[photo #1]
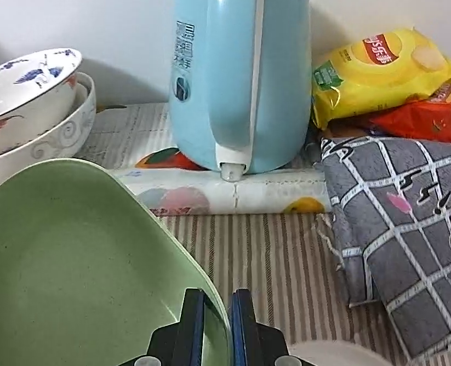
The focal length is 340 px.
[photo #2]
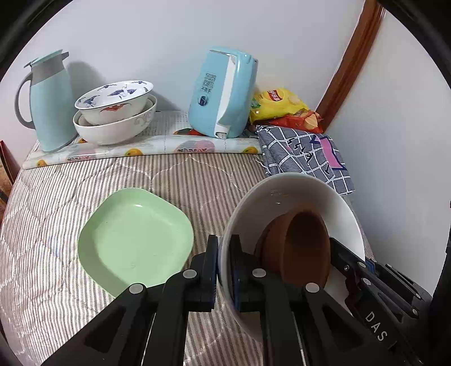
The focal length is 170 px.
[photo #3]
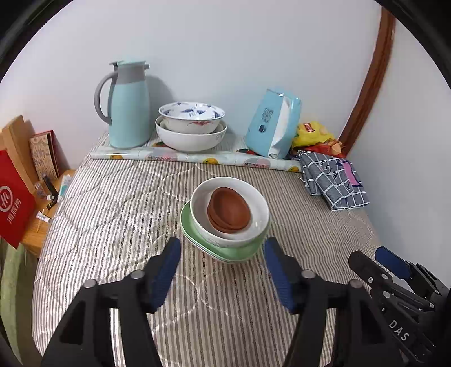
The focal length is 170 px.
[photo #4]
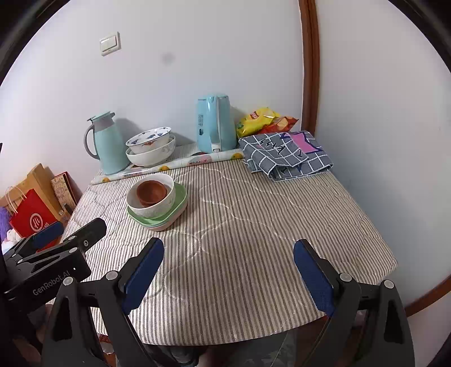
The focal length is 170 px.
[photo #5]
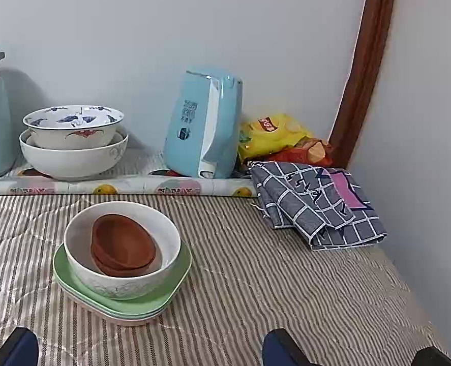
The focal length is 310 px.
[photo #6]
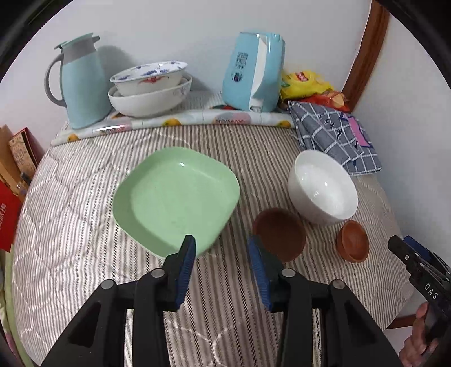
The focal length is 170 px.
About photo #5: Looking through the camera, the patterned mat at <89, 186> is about 0.463 meters away.
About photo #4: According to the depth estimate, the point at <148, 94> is 0.546 meters from the camera.
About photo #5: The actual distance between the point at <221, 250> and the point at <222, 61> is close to 0.422 meters.
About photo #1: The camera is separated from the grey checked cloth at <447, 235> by 0.236 meters.
